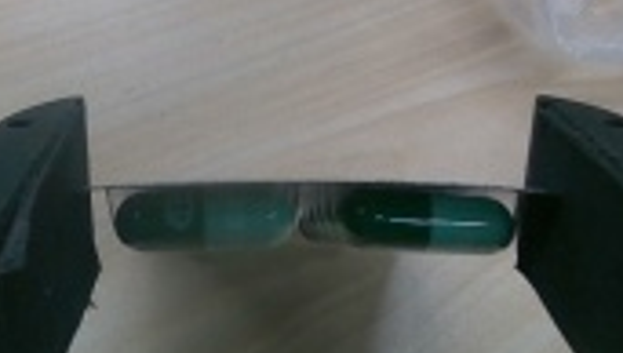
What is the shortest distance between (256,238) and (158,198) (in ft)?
0.042

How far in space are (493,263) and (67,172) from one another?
113 millimetres

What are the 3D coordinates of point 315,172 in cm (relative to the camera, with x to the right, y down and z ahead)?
(0.0, -0.1, 18.7)

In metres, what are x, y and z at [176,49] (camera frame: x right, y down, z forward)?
(-0.036, -0.034, 0.204)

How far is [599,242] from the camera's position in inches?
3.52

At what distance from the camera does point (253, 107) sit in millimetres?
196

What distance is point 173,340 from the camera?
6.21 inches

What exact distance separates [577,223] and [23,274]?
0.200ft

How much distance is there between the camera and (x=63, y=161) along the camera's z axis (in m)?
0.089

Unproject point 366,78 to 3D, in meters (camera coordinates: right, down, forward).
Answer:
(0.014, -0.026, 0.208)

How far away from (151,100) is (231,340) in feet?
0.215

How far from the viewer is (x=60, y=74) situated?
0.193 metres

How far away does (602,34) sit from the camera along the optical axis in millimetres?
206

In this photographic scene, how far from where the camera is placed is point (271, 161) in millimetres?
187

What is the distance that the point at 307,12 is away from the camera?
21.9 centimetres

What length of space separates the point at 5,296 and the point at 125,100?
0.410ft

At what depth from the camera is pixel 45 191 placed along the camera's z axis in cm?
8.3
